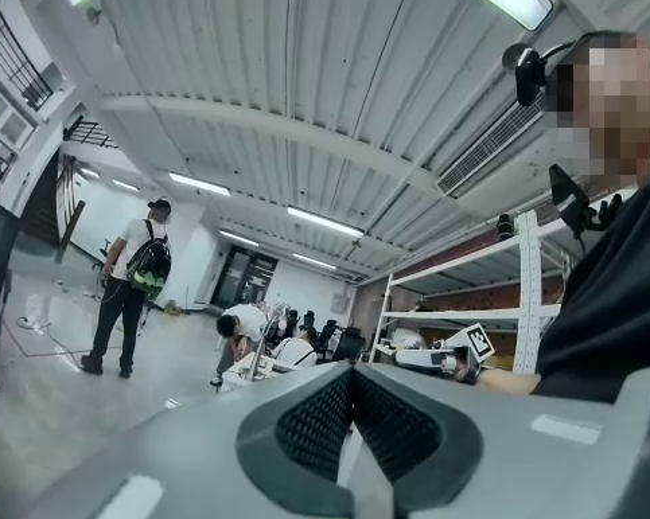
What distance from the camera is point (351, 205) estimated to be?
3152mm

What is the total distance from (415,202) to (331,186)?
1207 mm

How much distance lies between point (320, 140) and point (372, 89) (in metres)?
0.70

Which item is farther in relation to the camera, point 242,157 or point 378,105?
point 242,157

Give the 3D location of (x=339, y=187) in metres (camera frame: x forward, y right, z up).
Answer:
(2.820, 0.199, 1.036)

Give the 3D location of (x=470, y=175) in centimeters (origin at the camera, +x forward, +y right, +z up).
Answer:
(143.6, 125.2, 75.1)

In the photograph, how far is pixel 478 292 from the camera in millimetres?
1829

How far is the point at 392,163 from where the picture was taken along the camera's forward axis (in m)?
1.91

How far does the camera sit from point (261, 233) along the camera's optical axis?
5.46 meters

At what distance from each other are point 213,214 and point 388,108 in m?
5.34

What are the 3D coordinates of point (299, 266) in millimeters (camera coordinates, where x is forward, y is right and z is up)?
(5594, -705, -203)

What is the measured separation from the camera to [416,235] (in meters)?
3.35

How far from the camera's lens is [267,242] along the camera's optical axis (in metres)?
5.45

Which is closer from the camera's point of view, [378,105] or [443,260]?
[378,105]

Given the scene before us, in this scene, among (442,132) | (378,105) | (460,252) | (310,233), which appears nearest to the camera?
(442,132)

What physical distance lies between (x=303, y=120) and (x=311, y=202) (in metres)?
1.66

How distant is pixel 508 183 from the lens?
1288mm

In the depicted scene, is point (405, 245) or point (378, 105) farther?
point (405, 245)

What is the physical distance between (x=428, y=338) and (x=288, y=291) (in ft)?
12.68

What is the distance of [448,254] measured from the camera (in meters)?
2.64

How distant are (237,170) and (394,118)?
104.66 inches

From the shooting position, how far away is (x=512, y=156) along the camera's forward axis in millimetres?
1121

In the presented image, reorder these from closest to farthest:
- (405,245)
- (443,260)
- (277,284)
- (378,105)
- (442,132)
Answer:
(442,132), (378,105), (443,260), (405,245), (277,284)
